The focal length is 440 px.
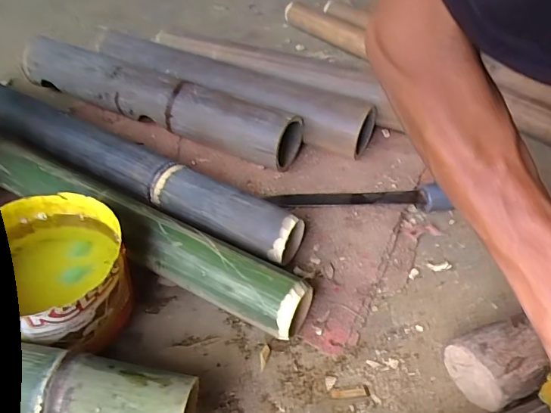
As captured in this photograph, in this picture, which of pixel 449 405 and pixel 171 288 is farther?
pixel 171 288

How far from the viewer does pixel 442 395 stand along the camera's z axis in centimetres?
42.6

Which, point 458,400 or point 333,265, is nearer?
point 458,400

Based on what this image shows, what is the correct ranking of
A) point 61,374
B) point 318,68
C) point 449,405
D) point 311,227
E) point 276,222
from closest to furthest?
point 61,374, point 449,405, point 276,222, point 311,227, point 318,68

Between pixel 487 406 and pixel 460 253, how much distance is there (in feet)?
0.663

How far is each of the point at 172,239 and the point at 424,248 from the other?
1.017ft

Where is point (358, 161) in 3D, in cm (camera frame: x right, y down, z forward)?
(12.3, -6.7, 65.2)

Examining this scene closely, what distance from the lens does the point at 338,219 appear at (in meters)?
0.573

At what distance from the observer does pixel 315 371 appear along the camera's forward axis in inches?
17.30

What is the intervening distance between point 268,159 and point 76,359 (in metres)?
0.344

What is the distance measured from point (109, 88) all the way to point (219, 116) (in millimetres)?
201

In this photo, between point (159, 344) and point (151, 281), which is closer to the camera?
point (159, 344)

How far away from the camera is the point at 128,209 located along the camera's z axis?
19.56 inches

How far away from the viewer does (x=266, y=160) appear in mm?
609

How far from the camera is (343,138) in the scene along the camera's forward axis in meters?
0.614

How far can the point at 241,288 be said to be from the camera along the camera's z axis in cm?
43.3

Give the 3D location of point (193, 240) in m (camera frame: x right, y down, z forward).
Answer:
(-0.087, 0.037, 0.466)

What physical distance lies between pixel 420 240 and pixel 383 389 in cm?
20.5

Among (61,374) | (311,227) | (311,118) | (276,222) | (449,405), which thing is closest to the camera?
(61,374)

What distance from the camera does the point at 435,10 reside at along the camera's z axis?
26.2 cm

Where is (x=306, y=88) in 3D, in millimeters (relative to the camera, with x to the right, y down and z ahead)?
(48, -179, 667)

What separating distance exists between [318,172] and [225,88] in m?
0.193

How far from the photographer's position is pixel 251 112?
0.606m
